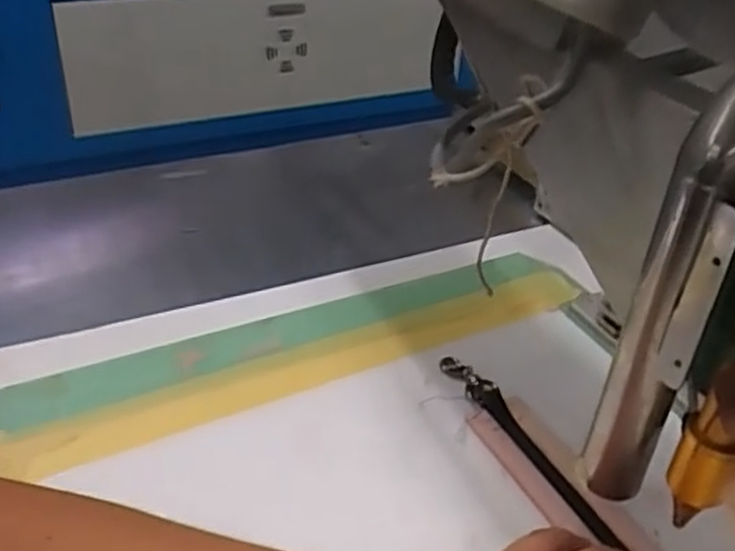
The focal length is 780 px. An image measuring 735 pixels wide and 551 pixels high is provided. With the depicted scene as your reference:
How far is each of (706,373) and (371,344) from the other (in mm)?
264

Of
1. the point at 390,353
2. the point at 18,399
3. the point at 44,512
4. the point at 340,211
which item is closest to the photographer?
the point at 44,512

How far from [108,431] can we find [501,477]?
241 mm

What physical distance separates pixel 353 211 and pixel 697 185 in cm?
47.3

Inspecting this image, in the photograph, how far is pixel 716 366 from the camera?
31.7cm

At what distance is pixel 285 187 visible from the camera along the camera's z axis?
0.747m

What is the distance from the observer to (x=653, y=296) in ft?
1.060

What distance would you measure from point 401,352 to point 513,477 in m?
0.127

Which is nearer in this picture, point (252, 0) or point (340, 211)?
point (340, 211)

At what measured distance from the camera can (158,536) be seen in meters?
0.328

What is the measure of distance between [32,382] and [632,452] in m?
0.367

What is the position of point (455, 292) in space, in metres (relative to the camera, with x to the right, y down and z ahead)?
(0.070, 0.014, 0.618)

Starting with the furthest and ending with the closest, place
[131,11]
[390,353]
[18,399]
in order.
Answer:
[131,11], [390,353], [18,399]

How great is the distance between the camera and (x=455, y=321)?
0.580 m

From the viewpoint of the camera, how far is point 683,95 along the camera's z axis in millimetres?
347

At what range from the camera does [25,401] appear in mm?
494

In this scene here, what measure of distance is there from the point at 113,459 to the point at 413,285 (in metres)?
0.267

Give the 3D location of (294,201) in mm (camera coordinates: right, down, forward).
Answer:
(-70, -70, 743)

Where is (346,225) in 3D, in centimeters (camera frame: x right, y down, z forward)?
(-2.0, -4.8, 75.1)

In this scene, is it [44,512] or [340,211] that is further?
[340,211]

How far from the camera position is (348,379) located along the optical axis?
20.45 inches

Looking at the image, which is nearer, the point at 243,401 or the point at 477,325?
the point at 243,401

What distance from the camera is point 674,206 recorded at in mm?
303
